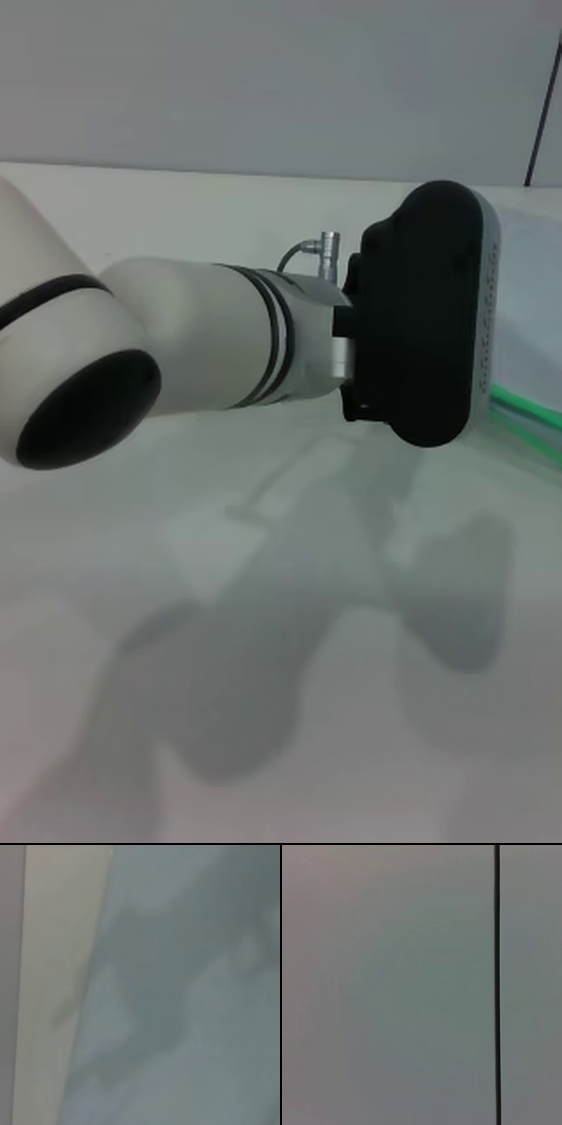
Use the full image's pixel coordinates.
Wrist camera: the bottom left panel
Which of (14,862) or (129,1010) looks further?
(14,862)

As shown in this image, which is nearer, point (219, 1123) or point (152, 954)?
point (219, 1123)

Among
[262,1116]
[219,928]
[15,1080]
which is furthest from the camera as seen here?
[15,1080]

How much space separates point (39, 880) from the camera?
1.574ft

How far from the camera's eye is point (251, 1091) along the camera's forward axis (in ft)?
0.950

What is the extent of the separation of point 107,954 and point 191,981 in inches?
2.92

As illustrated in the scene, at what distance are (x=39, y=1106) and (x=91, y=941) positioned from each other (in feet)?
0.338

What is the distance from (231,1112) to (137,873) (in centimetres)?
16.6

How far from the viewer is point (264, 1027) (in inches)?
11.69

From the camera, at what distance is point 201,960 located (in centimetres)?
33.9

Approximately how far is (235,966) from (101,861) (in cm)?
14.7

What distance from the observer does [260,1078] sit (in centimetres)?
28.9

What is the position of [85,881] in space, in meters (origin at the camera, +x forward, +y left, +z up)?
(0.439, 0.035, 0.065)

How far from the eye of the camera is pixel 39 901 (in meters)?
0.471

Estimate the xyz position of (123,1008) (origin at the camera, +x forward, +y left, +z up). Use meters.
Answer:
(0.370, 0.009, -0.013)

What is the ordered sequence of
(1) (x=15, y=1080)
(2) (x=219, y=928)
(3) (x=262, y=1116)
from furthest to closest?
1. (1) (x=15, y=1080)
2. (2) (x=219, y=928)
3. (3) (x=262, y=1116)

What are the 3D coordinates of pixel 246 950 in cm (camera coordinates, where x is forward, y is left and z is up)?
(32.0, -4.9, 1.6)

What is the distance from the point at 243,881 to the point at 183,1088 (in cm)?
10.5

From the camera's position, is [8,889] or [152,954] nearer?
[152,954]

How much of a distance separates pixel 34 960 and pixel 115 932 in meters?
0.077

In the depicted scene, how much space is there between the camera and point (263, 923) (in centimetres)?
31.9

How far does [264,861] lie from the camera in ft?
1.091

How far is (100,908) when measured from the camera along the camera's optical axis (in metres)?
0.416
